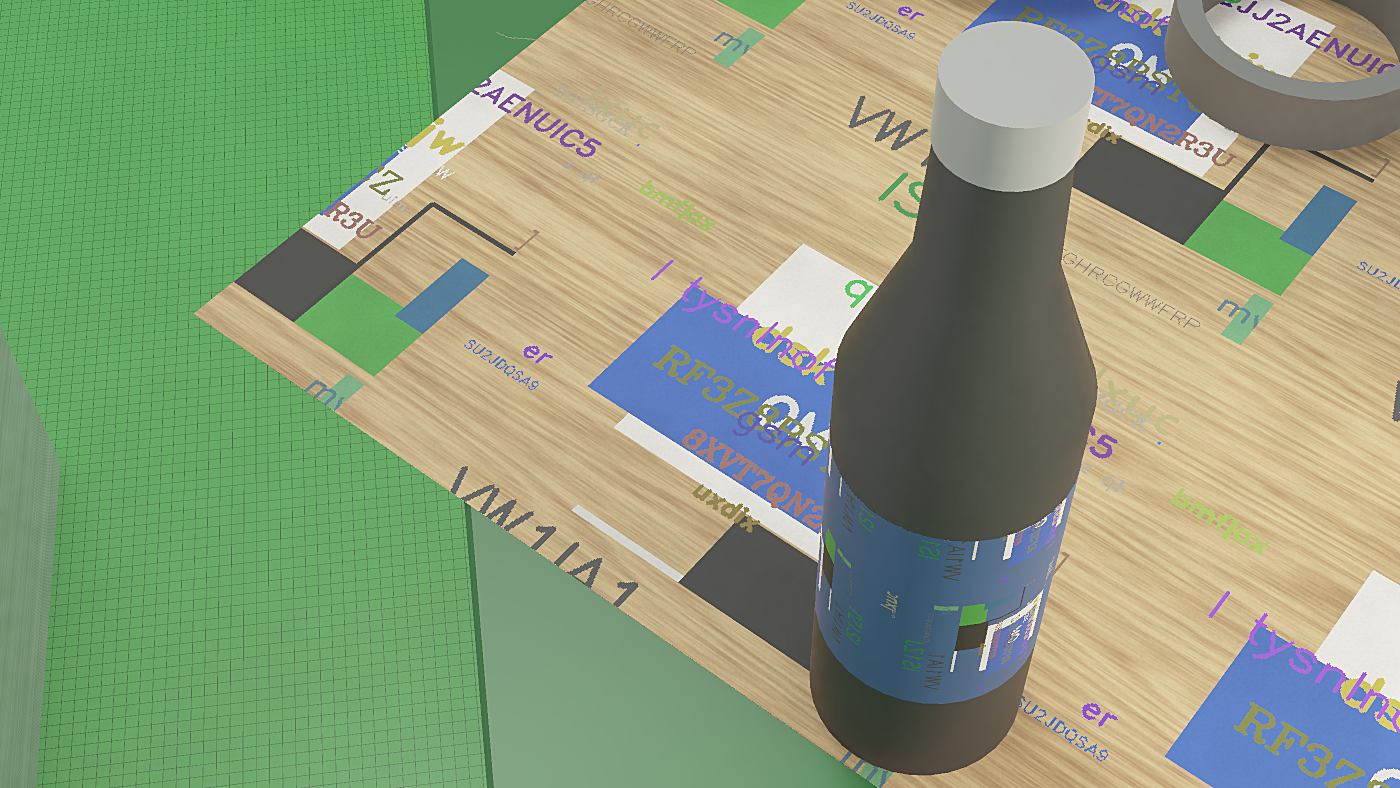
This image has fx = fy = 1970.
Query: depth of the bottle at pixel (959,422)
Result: About 425 mm.
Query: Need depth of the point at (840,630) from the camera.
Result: About 506 mm.
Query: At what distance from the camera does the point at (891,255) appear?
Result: About 660 mm.
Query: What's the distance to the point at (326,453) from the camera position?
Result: About 1356 mm.
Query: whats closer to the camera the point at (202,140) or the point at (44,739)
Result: The point at (44,739).
